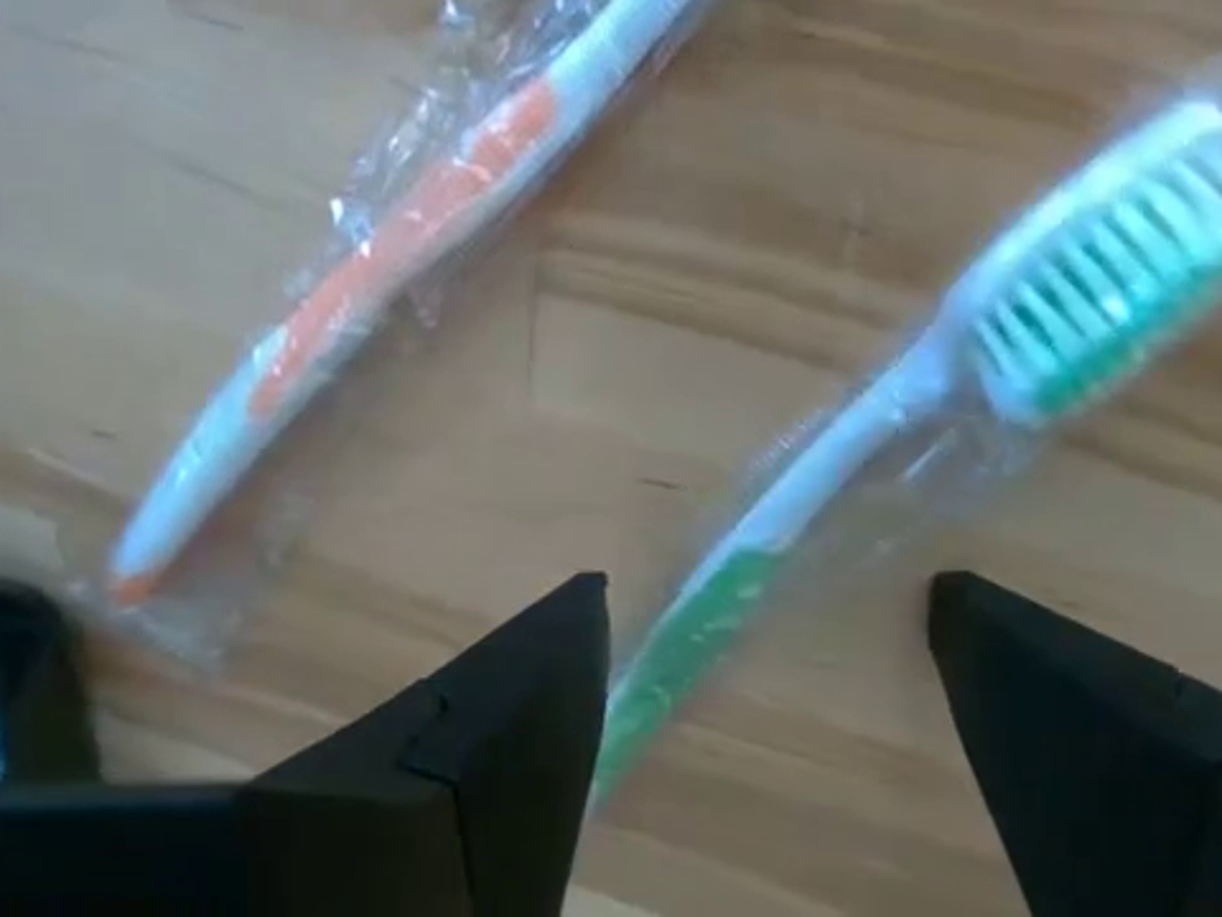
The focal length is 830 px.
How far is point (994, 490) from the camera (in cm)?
9.2
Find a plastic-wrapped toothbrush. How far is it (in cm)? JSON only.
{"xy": [1093, 284], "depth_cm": 7.9}
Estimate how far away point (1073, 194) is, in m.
0.08
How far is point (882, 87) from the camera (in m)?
0.08
